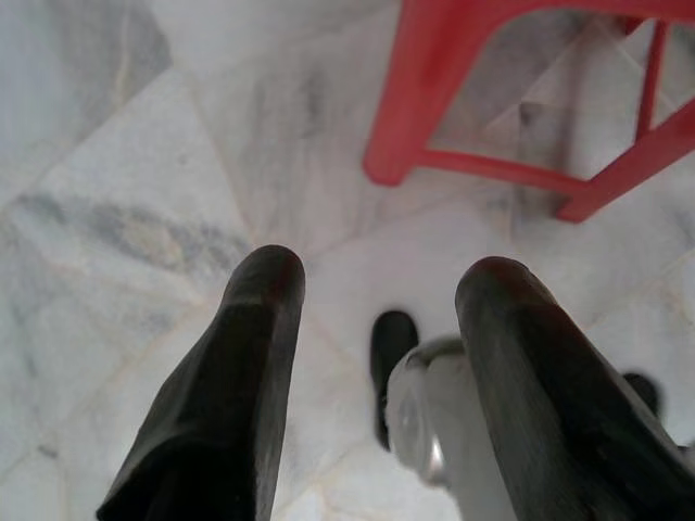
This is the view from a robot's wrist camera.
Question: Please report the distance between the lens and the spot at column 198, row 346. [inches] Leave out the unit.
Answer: 2.7

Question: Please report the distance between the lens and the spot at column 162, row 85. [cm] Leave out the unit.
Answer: 66.4

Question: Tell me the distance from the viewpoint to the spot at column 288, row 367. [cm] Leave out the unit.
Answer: 8.9

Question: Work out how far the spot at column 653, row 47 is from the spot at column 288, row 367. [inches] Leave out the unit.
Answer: 30.0

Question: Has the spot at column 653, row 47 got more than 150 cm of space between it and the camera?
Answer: No

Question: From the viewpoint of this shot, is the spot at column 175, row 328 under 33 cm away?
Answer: No

